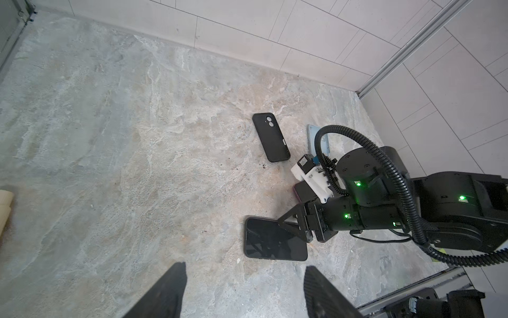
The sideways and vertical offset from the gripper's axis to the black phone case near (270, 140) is 0.08 m to the right and 0.07 m down.
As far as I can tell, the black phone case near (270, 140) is 0.50 m from the camera.
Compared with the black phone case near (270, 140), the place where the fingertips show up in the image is lower.
